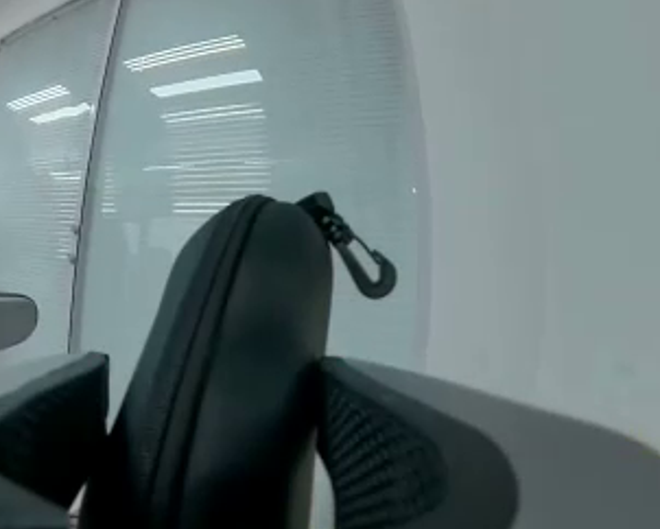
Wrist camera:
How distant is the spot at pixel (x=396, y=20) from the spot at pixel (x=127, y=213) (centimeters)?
About 99.4 centimeters, straight-line.

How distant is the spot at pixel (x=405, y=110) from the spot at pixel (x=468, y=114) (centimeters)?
About 15.3 centimeters, straight-line.

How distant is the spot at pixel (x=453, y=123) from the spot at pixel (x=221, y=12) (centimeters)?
About 82.3 centimeters, straight-line.

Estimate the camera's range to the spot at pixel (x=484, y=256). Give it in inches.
Roughly 30.2 inches from the viewpoint.

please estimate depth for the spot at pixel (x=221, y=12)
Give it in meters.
I'd estimate 0.872 meters.

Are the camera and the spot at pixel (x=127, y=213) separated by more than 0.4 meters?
yes

